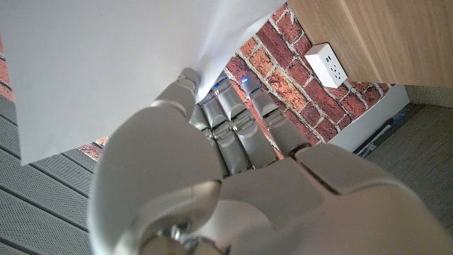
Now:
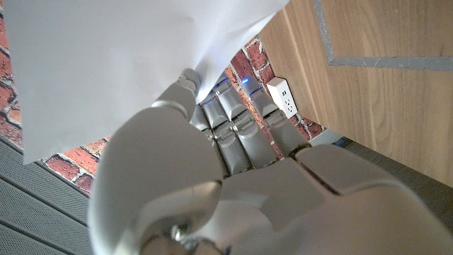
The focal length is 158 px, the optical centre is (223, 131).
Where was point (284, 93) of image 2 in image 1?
[328, 58]
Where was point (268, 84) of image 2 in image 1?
[307, 55]
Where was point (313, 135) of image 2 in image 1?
[369, 104]
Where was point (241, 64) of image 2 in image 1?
[273, 41]
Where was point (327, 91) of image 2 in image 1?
[391, 34]
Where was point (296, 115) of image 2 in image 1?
[344, 84]
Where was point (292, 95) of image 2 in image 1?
[338, 58]
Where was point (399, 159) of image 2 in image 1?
out of view
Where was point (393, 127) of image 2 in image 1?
out of view
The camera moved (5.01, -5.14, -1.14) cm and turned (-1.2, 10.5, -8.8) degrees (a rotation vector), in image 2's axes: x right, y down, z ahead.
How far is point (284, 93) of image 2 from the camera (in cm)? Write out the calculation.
In image 1: (328, 58)
Lens distortion: small, but non-square pixels can throw off triangulation
Estimated depth ~ 57.7 cm
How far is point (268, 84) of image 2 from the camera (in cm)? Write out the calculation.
In image 1: (307, 55)
Lens distortion: small, but non-square pixels can throw off triangulation
Estimated depth ~ 60.7 cm
